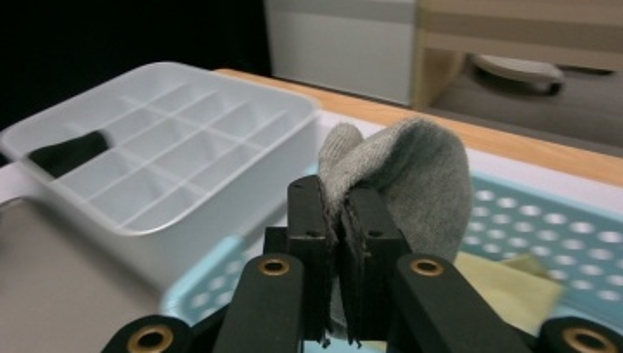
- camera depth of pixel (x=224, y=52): 1.60 m
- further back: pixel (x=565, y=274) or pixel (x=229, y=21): Pixel (x=229, y=21)
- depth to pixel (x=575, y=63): 1.25 m
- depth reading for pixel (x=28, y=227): 0.40 m
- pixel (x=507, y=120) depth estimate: 1.59 m
